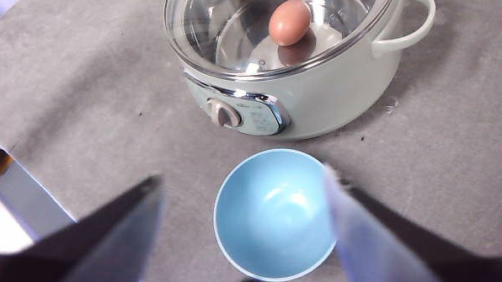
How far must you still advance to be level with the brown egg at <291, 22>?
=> The brown egg at <291, 22> is 12.2 in ahead.
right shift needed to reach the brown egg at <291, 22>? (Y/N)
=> Y
